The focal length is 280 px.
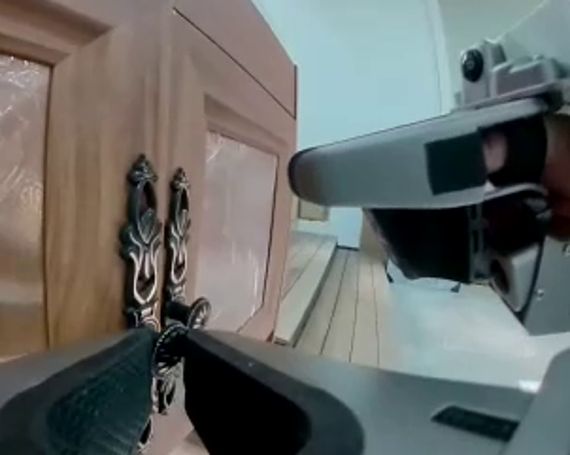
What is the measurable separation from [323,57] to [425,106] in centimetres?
103.3

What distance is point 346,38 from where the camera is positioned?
2.551 meters

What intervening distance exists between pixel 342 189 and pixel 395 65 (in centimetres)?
296.0

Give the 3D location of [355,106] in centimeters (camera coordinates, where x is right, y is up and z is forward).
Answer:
(70.2, 108.0, 264.6)

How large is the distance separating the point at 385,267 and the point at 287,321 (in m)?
1.525

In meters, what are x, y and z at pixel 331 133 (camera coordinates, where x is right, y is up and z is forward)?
(0.463, 0.865, 2.729)

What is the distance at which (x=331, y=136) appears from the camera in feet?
8.965

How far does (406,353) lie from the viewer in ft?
3.352

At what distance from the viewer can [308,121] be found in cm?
274.9

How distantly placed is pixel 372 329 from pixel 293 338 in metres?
0.438

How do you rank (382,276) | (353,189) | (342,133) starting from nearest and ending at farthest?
(353,189), (382,276), (342,133)

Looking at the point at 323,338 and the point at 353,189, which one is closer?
the point at 353,189

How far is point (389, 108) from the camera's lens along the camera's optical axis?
8.486 ft

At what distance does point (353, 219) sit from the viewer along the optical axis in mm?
2779

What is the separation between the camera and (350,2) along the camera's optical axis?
247.0 centimetres

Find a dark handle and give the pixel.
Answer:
[180,250]

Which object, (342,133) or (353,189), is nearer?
(353,189)

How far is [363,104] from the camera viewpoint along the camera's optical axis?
2.631 meters
